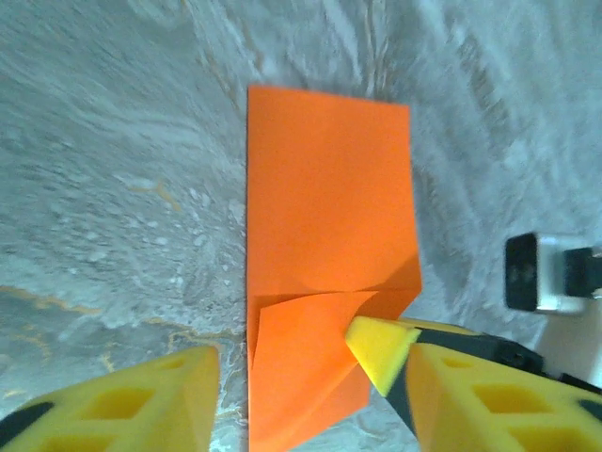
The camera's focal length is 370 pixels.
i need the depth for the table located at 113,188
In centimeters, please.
13

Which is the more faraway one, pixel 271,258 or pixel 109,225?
pixel 271,258

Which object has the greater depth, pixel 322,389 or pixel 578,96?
pixel 578,96

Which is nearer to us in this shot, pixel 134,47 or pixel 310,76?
pixel 134,47

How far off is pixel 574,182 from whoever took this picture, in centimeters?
46

